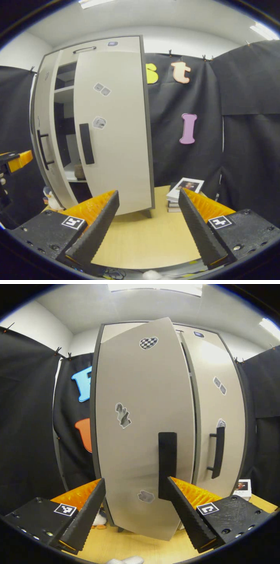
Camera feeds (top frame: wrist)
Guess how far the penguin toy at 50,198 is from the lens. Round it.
0.52 m
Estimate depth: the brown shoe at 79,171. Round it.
0.46 m
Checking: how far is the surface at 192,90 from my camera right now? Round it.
0.97 m
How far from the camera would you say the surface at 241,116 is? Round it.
0.73 m
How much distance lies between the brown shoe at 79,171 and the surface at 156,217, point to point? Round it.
0.51 m
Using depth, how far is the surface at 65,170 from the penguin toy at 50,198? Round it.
0.25 m
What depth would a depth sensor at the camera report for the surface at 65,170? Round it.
0.58 m
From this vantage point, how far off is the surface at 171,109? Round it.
1.00 m
